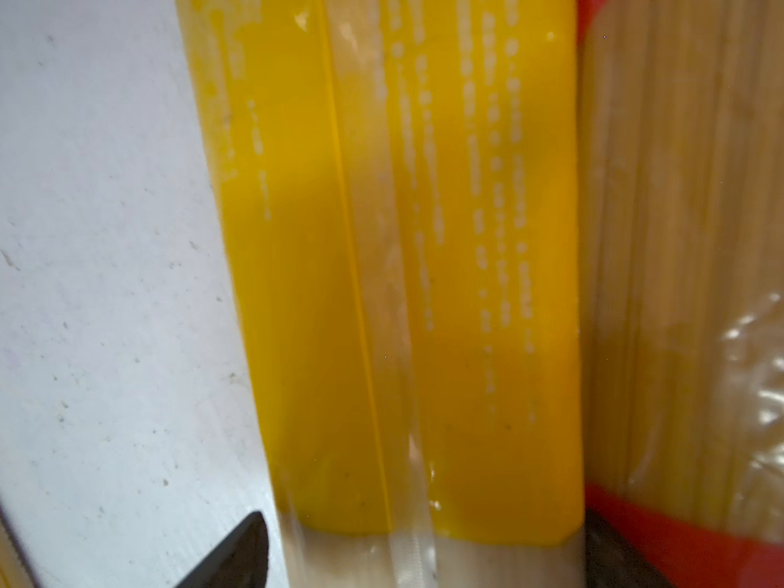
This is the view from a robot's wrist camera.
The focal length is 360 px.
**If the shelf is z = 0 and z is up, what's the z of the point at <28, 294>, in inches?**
It's 0.0 in up.

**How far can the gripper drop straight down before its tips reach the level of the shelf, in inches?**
The drop is 0.8 in.

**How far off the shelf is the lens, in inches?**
It's 3.9 in up.

